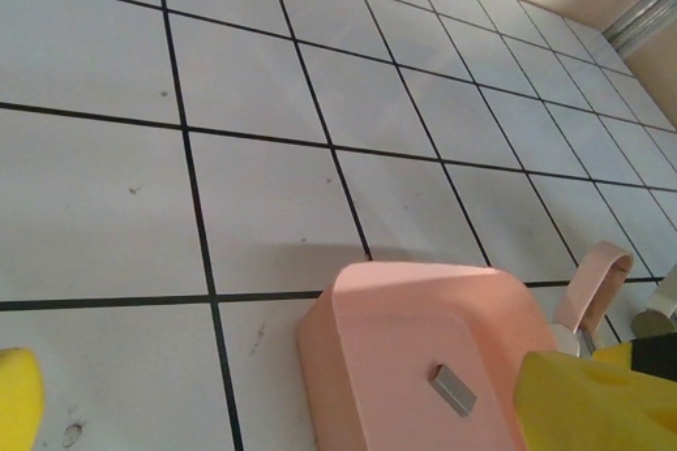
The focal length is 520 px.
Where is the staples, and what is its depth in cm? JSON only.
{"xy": [451, 390], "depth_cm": 26.2}
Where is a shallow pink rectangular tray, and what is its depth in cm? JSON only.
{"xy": [405, 282], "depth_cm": 25.3}
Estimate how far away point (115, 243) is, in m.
0.230
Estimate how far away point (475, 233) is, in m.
0.353
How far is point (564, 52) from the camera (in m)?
0.646
